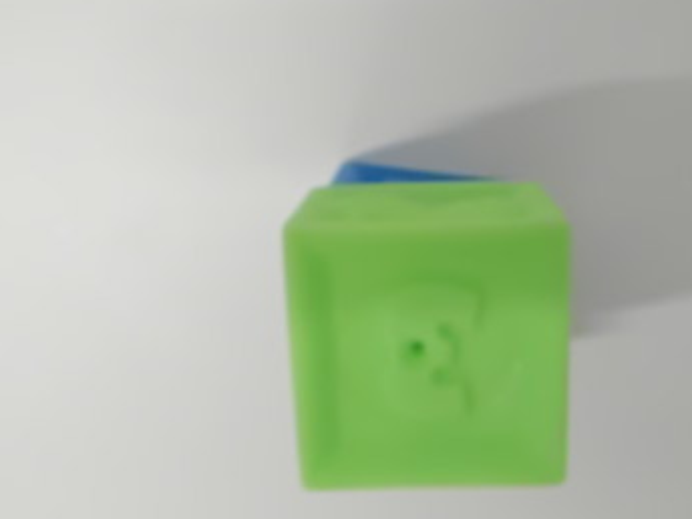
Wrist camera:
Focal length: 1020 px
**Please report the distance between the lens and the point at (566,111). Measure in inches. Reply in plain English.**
Along the camera's viewing axis, the point at (566,111) is 11.4 in out.

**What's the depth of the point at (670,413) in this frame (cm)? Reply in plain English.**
The point at (670,413) sits 30.5 cm from the camera.

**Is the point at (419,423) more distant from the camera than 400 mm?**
No

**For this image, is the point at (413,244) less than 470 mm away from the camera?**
Yes

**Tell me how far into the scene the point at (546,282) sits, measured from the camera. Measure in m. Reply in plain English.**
From the viewpoint of this photo, the point at (546,282) is 0.198 m away.

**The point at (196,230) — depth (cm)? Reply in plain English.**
Seen from the camera, the point at (196,230) lies at a depth of 30.6 cm.

